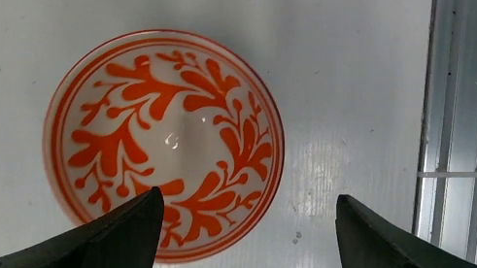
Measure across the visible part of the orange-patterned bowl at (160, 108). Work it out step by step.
Actual size ~ 11.6 cm
Edge pixels: (56, 91), (275, 190)
Apparent size = sqrt((275 - 56)**2 + (190 - 91)**2) = 240 px
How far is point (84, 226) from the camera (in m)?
0.105
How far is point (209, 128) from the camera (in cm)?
22.6
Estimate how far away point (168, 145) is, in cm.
22.7
